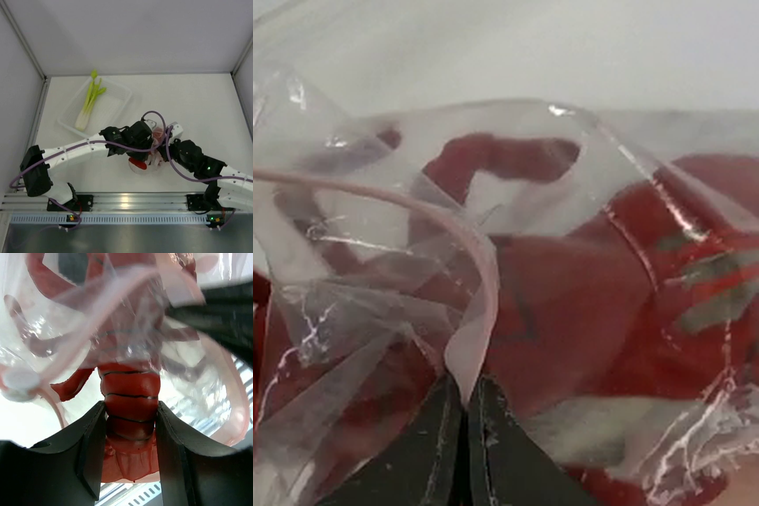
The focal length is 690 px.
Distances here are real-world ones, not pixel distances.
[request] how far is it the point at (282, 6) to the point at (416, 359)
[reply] 284 mm
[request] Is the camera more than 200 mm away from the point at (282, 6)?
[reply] yes
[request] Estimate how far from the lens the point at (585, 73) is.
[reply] 334 mm
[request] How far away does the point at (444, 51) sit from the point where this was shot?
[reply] 352 mm
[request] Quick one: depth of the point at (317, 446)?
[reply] 146 mm
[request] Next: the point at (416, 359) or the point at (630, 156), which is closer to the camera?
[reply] the point at (416, 359)
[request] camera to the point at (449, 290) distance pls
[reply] 163 mm
